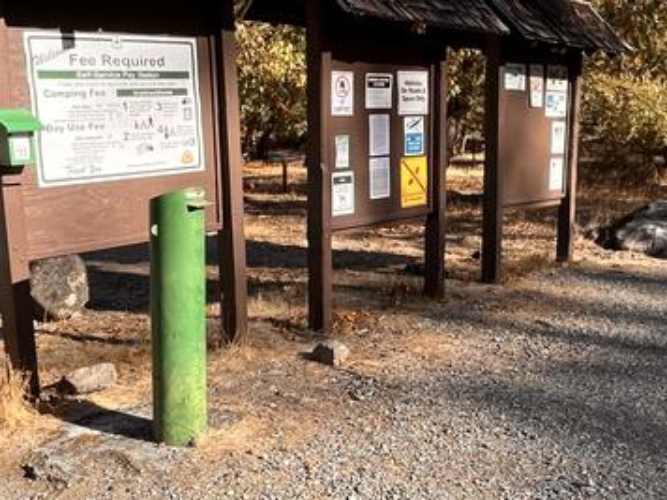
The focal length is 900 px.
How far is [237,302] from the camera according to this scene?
6030 millimetres

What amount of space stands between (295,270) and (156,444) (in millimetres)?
5023

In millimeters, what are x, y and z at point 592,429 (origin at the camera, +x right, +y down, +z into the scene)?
(1330, 922, 4514)

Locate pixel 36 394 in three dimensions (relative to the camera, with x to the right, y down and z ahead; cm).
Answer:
(-158, 77, 495)

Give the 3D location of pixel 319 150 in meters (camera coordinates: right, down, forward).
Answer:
(-0.09, -0.71, 6.46)

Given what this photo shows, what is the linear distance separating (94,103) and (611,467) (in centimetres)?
332

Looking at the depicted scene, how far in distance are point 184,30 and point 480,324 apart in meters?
3.04

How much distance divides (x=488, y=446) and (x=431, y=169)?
3538 mm

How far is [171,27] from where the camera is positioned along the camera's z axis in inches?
213

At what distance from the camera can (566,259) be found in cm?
922

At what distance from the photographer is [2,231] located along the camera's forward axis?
4775mm

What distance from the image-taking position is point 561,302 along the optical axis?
7.50m

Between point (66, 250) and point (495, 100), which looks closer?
point (66, 250)

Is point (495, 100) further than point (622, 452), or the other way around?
point (495, 100)

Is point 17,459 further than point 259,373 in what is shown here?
No

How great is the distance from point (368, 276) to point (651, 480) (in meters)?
5.13

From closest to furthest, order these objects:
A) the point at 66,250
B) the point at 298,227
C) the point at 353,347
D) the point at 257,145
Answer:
the point at 66,250, the point at 353,347, the point at 298,227, the point at 257,145

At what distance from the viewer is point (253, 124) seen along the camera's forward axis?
63.7 feet

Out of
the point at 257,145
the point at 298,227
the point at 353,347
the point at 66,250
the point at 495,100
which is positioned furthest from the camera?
the point at 257,145

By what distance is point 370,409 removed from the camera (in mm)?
4885

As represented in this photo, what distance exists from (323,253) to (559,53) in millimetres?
3853

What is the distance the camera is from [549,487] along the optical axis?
3.83 meters

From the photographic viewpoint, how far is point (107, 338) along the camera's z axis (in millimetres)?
6734
